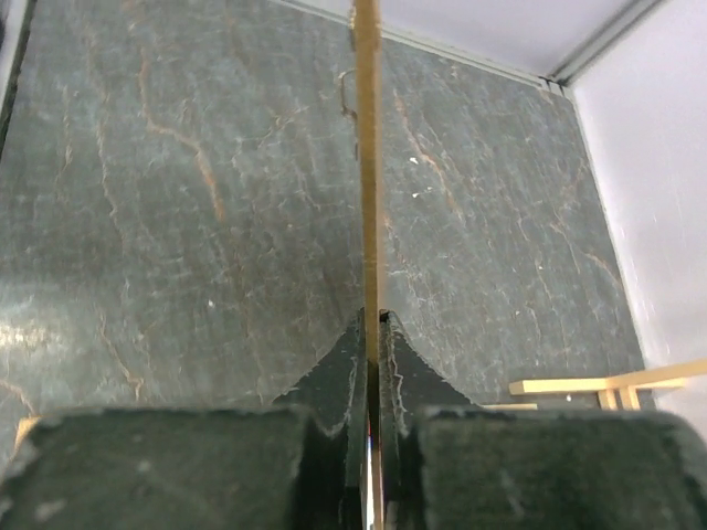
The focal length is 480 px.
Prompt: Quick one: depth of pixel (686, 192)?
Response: Looks like 23.4 in.

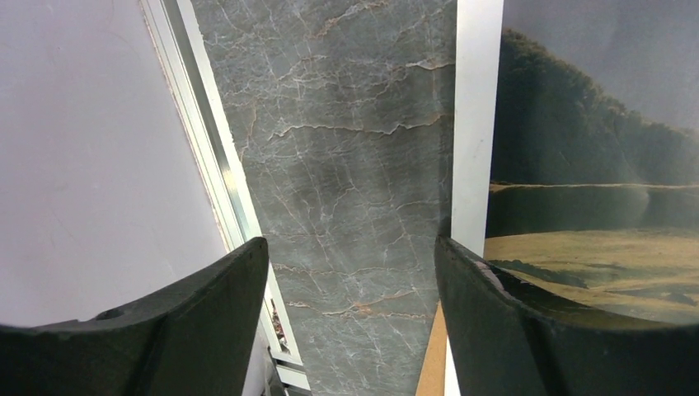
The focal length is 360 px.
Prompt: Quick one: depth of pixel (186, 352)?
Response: Looks like 3.0 in.

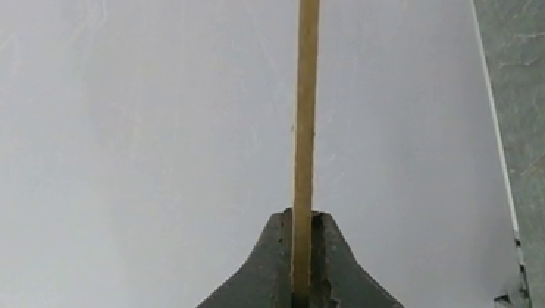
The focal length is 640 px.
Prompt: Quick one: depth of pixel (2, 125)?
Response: Looks like 25.5 in.

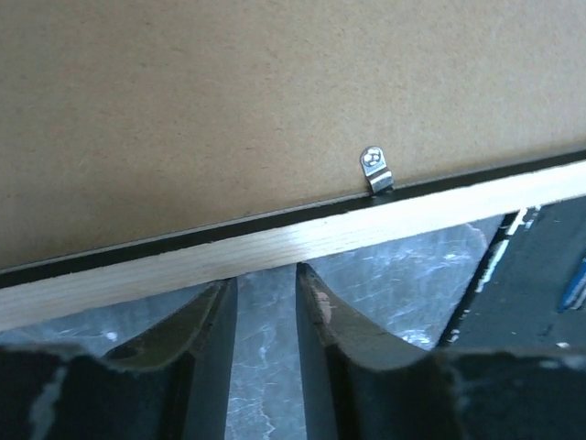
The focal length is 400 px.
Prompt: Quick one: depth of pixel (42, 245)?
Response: Looks like 4.8 in.

